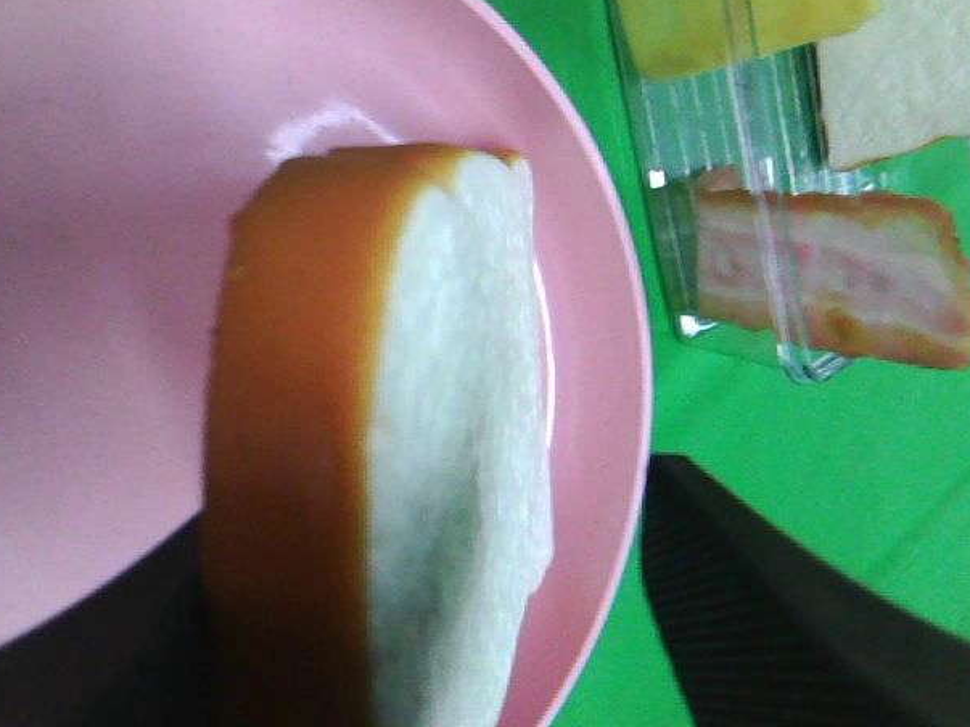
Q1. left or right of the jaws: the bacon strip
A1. right

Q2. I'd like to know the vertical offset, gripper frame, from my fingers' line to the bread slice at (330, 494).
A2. 3.2 centimeters up

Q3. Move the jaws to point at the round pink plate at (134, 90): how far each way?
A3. 6.4 centimeters left and 5.6 centimeters up

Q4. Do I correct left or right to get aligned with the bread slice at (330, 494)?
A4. left

